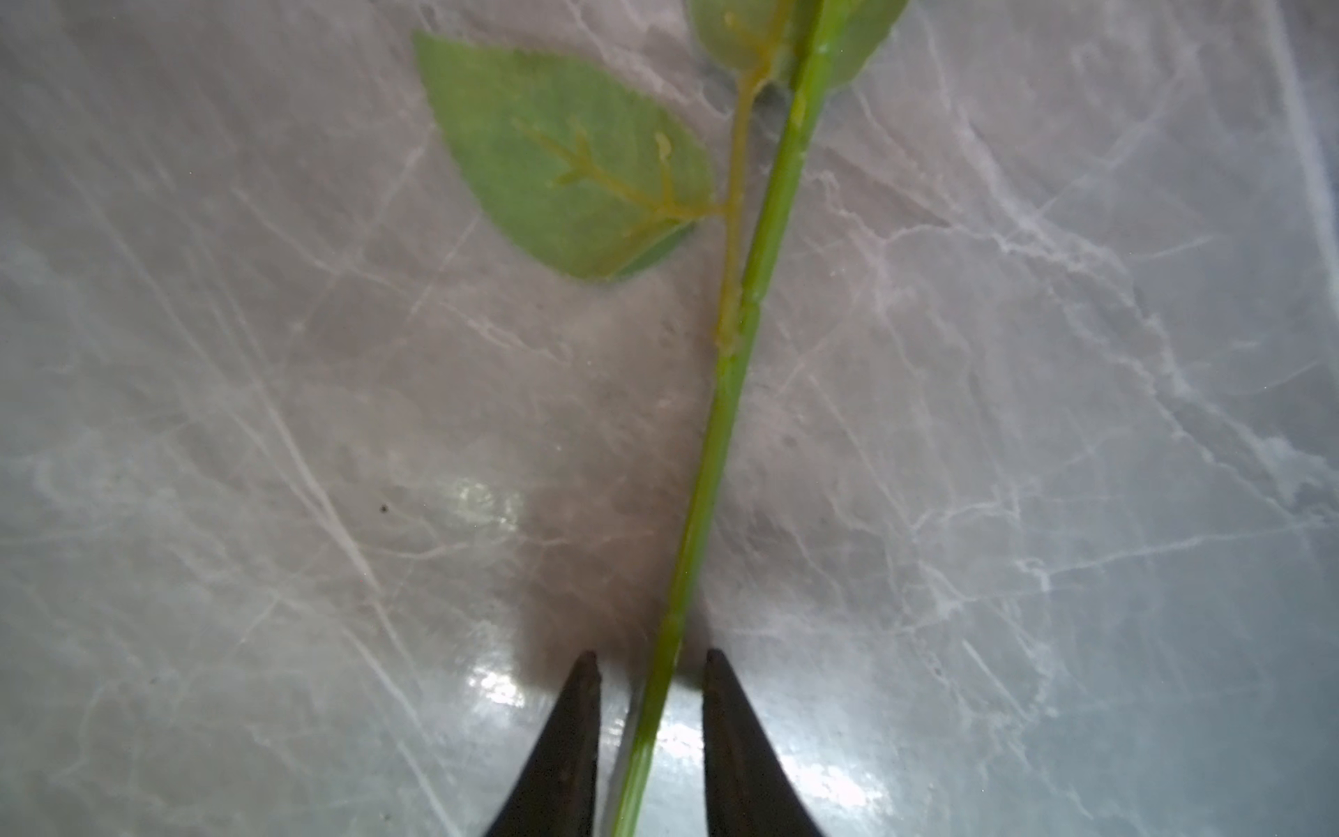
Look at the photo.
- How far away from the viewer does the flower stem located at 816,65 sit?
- 0.081 metres
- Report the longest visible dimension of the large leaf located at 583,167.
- 0.055 metres
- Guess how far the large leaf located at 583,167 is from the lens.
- 0.083 metres
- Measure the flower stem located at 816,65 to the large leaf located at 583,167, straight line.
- 0.044 metres
